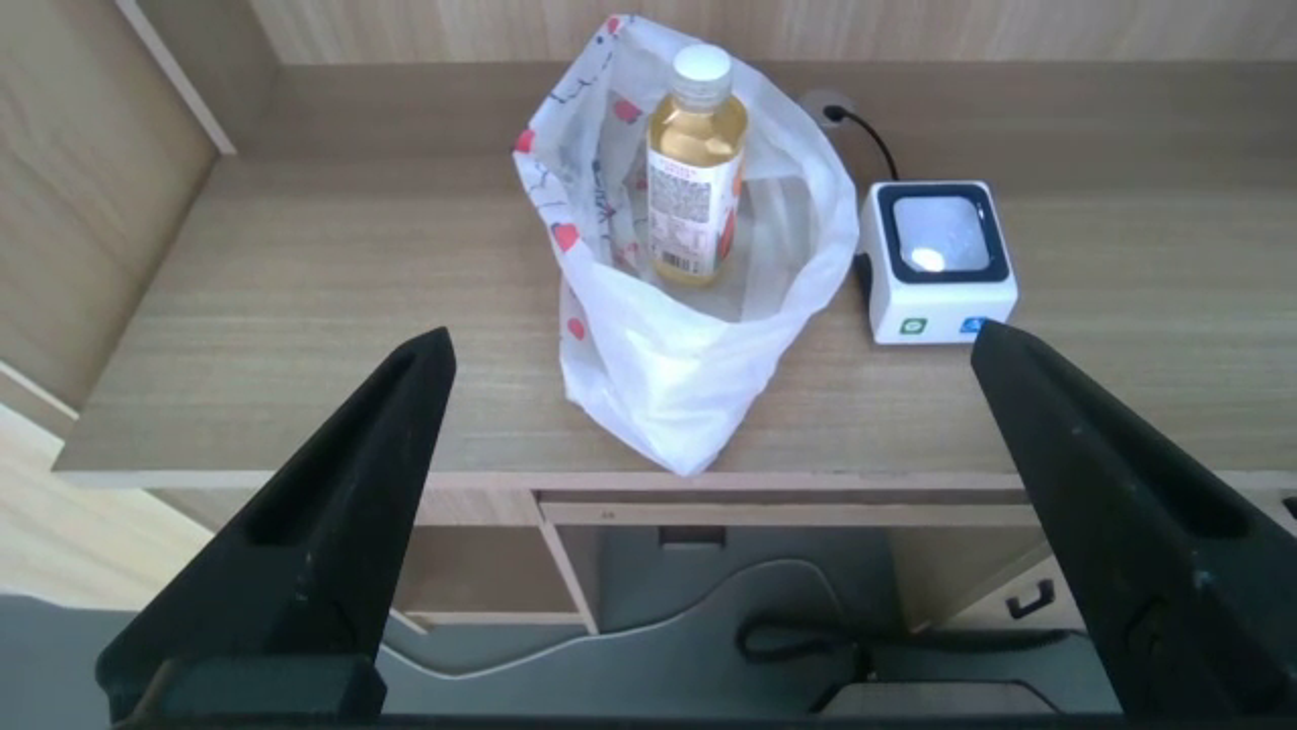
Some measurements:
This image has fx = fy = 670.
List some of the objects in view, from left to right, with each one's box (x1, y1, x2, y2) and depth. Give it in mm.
1. white plastic bag: [515, 16, 859, 477]; 384 mm
2. black cable: [736, 614, 1084, 665]; 1073 mm
3. white scanner box: [857, 180, 1017, 345]; 476 mm

